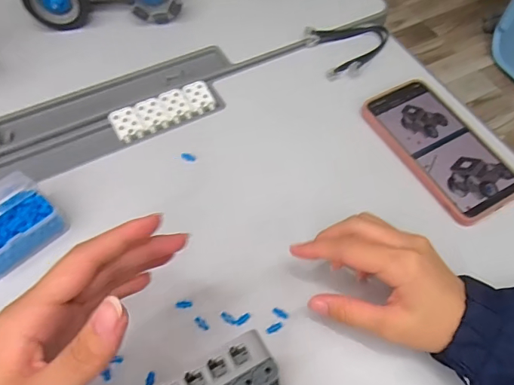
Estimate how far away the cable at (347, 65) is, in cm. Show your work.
Opposite edges: (307, 38), (389, 34)
Real size ≈ 9.4 cm
Size in pixels = √((389 - 307)² + (38 - 34)²) = 82 px
Focal length ≈ 430 px
Distance = focal length × real size / size in pixels = 430 × 9.4 / 82 = 49.3 cm
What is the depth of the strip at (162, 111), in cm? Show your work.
Opposite edges: (113, 130), (212, 91)
Real size ≈ 10.7 cm
Size in pixels = √((212 - 113)² + (130 - 91)²) = 106 px
Distance = focal length × real size / size in pixels = 430 × 10.7 / 106 = 43.4 cm
